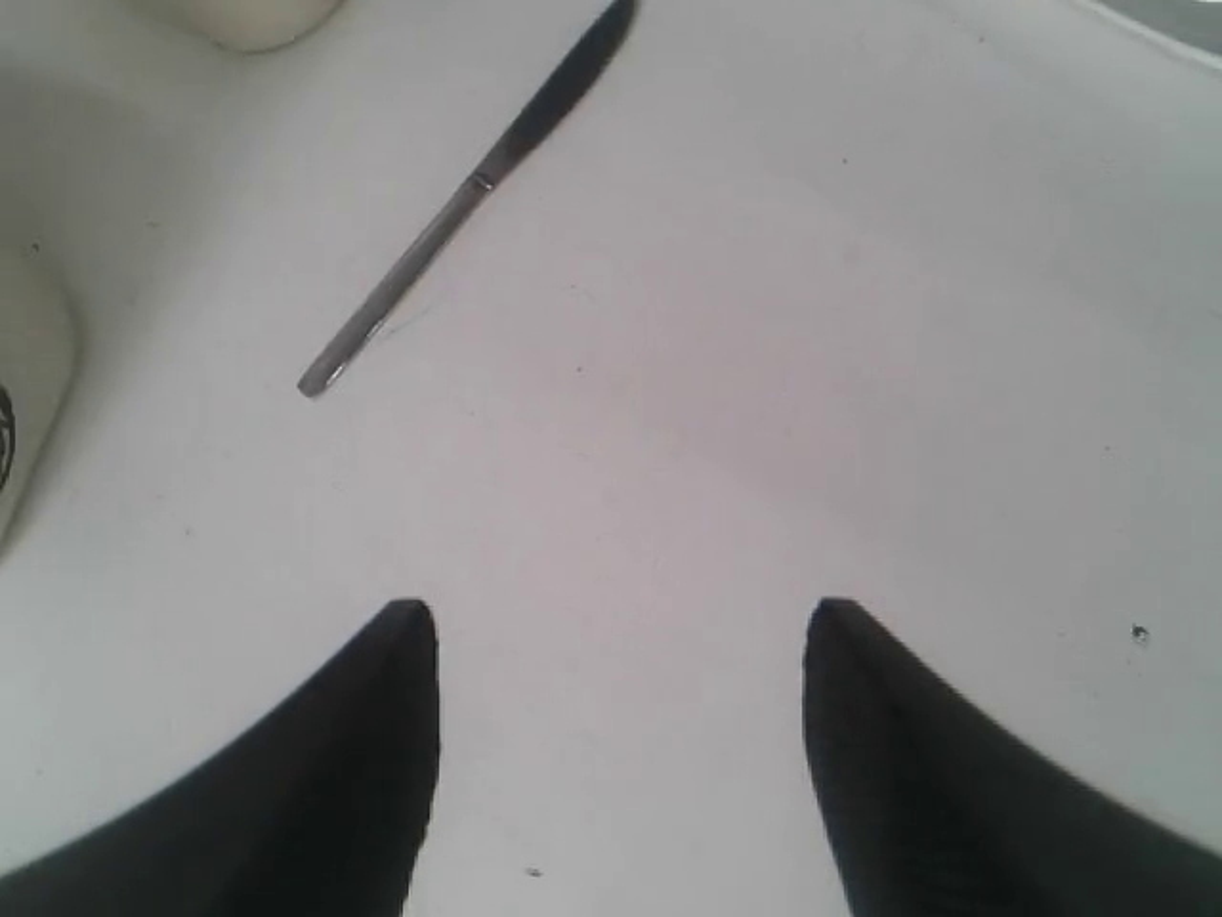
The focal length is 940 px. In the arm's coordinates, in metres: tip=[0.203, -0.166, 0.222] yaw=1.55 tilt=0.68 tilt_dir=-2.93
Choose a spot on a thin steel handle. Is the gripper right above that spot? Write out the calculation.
Thin steel handle: at (392, 287)
Where the gripper would land: (727, 690)
Offset right in the picture ≈ -0.129 m
Offset up in the picture ≈ 0.156 m
Picture right, in the arm's axes = (cos(yaw), sin(yaw)) = (cos(1.55), sin(1.55)) = (0.021, 1.000)
Picture up, in the arm's axes = (-sin(yaw), cos(yaw)) = (-1.000, 0.021)
Move = offset right * picture right + offset up * picture up = -0.129 * (0.021, 1.000) + 0.156 * (-1.000, 0.021) = (-0.159, -0.126) m
Goal = tip + move = (0.203, -0.166) + (-0.159, -0.126) = (0.044, -0.292) m
Distance to move = sqrt((-0.159)^2 + (-0.126)^2) = 0.203 m
Lined up (within 0.02 m)? 0.203 >= 0.02, so no
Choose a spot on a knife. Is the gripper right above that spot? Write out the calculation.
Knife: at (579, 71)
Where the gripper would land: (727, 690)
Offset right in the picture ≈ -0.051 m
Offset up in the picture ≈ 0.244 m
Picture right, in the arm's axes = (cos(yaw), sin(yaw)) = (cos(1.55), sin(1.55)) = (0.021, 1.000)
Picture up, in the arm's axes = (-sin(yaw), cos(yaw)) = (-1.000, 0.021)
Move = offset right * picture right + offset up * picture up = -0.051 * (0.021, 1.000) + 0.244 * (-1.000, 0.021) = (-0.245, -0.046) m
Goal = tip + move = (0.203, -0.166) + (-0.245, -0.046) = (-0.042, -0.212) m
Distance to move = sqrt((-0.245)^2 + (-0.046)^2) = 0.249 m
Lined up (within 0.02 m)? 0.249 >= 0.02, so no
